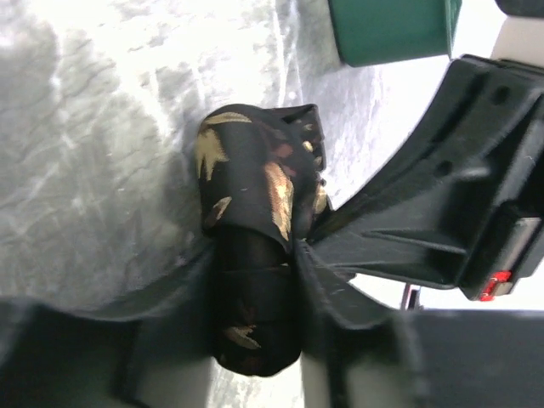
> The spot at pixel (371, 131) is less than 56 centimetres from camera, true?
Yes.
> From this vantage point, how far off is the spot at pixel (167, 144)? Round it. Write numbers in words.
Thirteen centimetres.
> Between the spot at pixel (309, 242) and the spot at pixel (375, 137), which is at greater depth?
The spot at pixel (375, 137).
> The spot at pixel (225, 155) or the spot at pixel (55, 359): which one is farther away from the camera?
The spot at pixel (225, 155).
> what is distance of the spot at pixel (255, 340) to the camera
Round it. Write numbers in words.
Eleven centimetres.
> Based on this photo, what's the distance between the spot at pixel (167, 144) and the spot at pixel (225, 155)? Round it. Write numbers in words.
Three centimetres.
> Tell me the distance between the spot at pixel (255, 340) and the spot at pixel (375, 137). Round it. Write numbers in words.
Thirty-three centimetres.
